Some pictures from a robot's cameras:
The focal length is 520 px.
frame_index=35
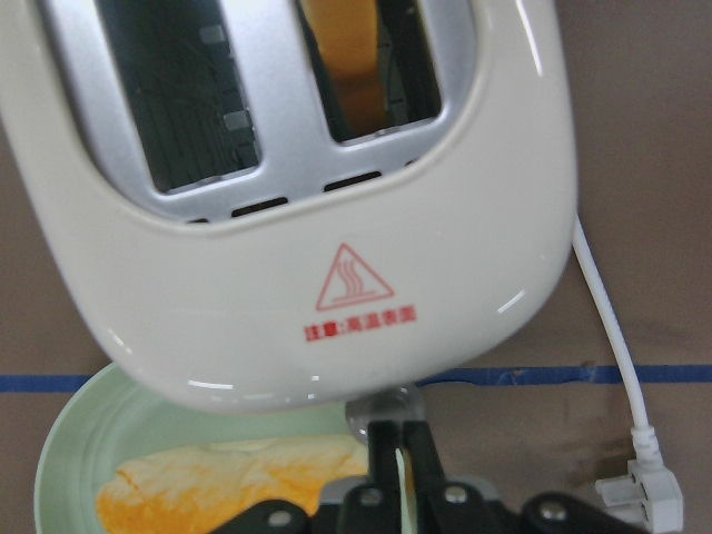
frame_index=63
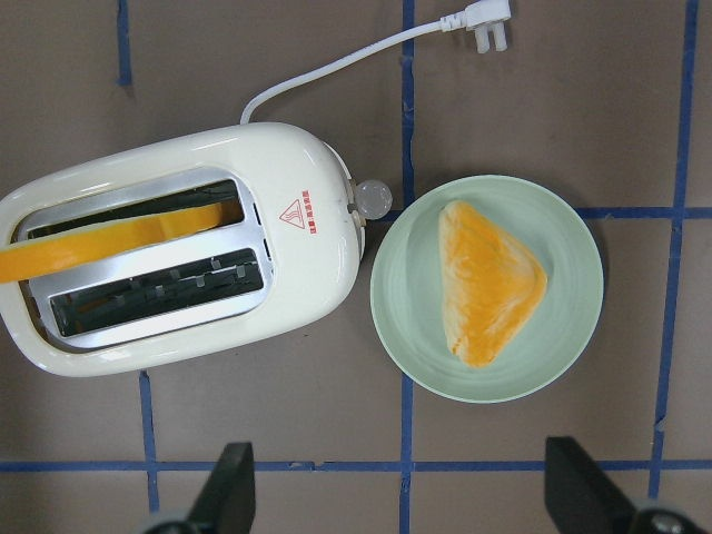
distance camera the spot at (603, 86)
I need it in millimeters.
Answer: 432 mm
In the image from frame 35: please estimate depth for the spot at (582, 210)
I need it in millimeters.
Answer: 267 mm
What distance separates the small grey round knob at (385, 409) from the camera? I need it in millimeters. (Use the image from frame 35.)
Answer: 158 mm
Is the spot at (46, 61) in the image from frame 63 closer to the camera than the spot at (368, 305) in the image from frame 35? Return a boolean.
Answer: false
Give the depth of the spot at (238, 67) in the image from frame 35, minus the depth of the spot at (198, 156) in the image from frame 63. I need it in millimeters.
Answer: -180 mm
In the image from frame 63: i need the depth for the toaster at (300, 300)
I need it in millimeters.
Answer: 305 mm
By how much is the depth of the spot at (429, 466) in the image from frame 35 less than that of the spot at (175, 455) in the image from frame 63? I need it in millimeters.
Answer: 362 mm
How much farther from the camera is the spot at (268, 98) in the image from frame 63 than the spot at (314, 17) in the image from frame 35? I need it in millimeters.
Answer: 338 mm
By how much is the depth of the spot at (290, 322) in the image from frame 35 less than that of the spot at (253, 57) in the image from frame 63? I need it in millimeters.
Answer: 321 mm
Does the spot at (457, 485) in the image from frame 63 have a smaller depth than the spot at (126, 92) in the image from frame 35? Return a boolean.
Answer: false
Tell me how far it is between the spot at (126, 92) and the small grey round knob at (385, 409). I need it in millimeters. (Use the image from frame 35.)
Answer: 111 mm
